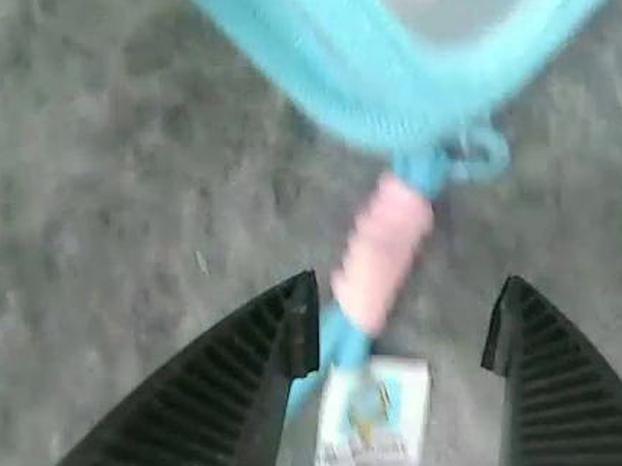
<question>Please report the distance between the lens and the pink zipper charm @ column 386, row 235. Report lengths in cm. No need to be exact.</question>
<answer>16</answer>
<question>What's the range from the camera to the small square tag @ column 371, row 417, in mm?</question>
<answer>175</answer>
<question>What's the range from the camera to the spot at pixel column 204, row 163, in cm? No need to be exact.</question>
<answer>16</answer>
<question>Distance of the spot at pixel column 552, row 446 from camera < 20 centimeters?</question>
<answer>Yes</answer>
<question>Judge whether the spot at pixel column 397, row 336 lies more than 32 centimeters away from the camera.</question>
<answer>No</answer>
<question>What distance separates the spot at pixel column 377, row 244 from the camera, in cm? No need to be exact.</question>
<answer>16</answer>
